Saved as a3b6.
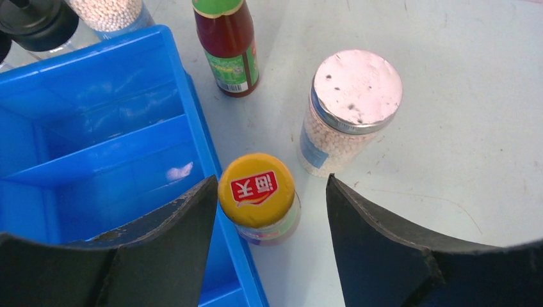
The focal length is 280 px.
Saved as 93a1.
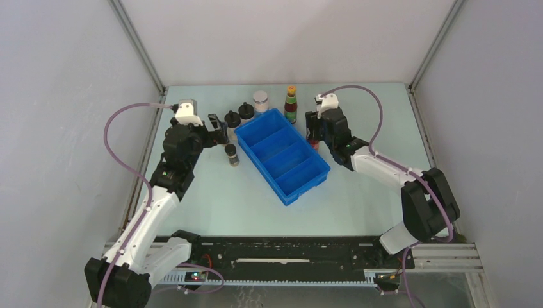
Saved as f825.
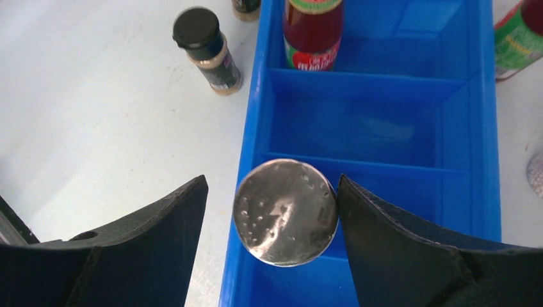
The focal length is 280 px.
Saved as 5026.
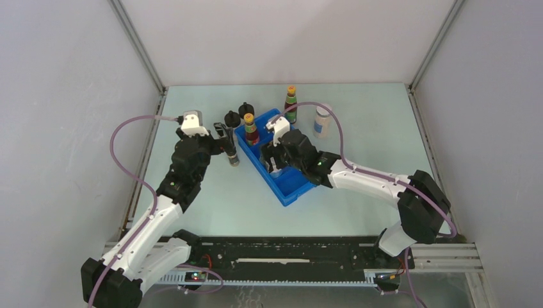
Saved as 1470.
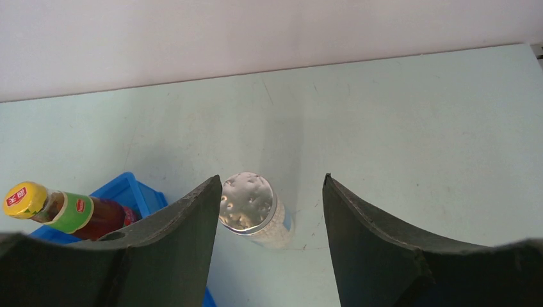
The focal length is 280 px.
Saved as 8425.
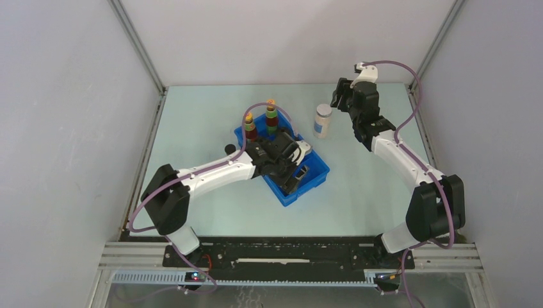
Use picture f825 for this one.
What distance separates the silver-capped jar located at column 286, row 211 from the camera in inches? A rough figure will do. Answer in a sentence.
I'd estimate 5in.
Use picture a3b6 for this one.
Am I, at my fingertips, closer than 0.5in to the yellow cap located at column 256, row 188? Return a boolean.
False
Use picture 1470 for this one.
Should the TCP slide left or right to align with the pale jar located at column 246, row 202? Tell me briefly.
Left!
